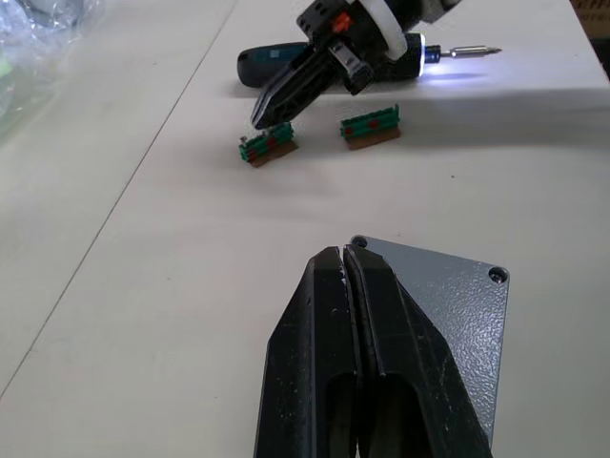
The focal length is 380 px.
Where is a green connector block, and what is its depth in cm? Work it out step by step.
Location: (358, 126)
Edge pixels: (341, 132), (399, 114)
Apparent span = sqrt((399 - 341)**2 + (132 - 114)**2) = 61 px
Actual span ~ 4.8 cm
Distance = focal length * actual span / apparent span = 380 * 4.8 / 61 = 29.9 cm
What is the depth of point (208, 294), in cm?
24.4
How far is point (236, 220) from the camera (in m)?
0.278
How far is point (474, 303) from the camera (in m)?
0.152
